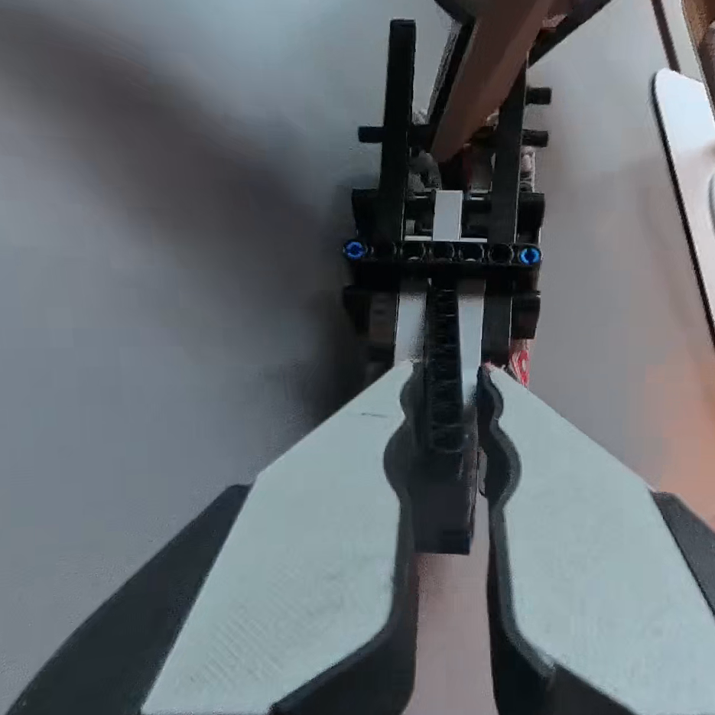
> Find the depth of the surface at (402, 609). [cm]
7.2 cm.
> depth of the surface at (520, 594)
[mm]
72 mm.
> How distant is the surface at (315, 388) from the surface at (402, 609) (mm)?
145 mm.
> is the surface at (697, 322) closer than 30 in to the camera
Yes.
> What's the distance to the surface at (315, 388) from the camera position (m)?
0.215 m.
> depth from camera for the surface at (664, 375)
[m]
0.357 m.
